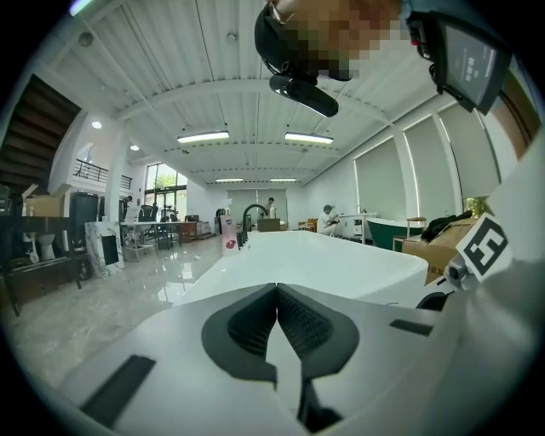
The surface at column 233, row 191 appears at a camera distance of 536 cm.
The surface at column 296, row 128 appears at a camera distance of 274 cm.
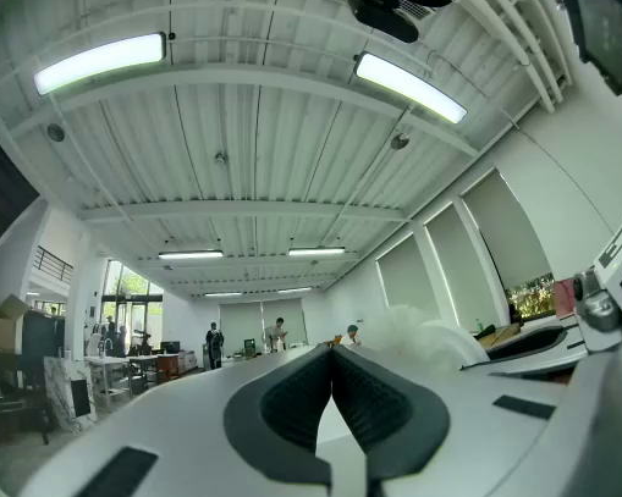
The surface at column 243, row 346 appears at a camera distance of 536 cm.
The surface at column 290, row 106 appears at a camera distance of 150 cm.
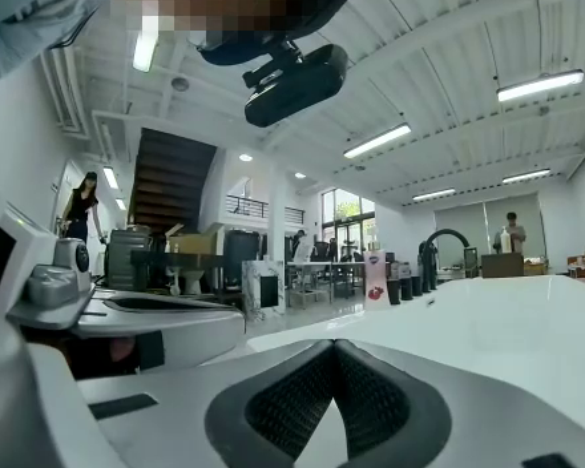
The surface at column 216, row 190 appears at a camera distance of 362 cm.
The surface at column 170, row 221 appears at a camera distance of 435 cm.
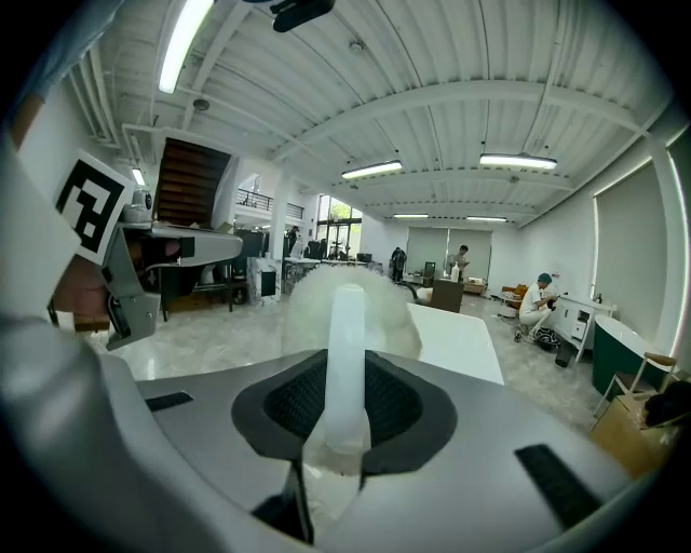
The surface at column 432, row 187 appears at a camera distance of 355 cm.
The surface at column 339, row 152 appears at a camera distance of 273 cm.
